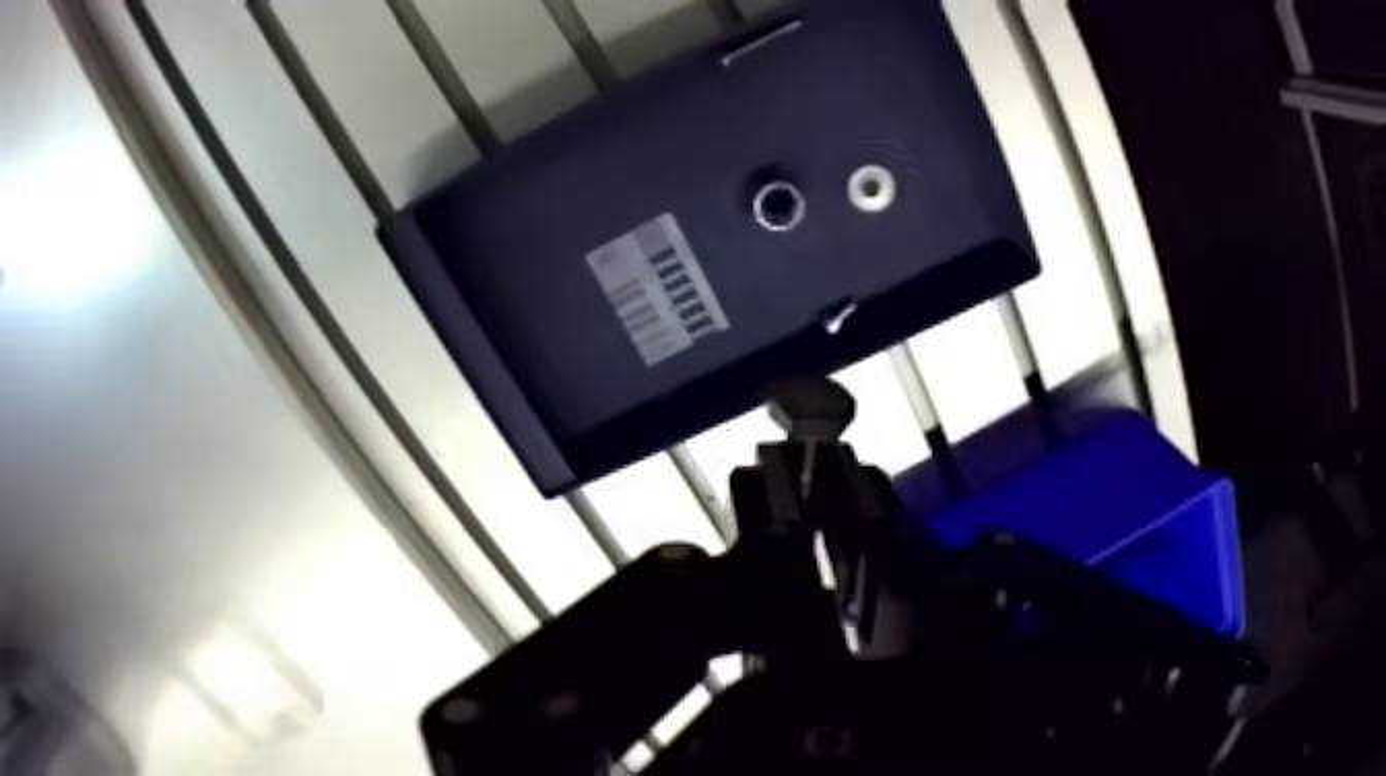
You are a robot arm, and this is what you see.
- lens-to-black tray distance: 289 mm
- grip width for the white barcode label: 37 mm
- estimated depth of the white barcode label: 295 mm
- further back: the pale washer or the bolt: the pale washer
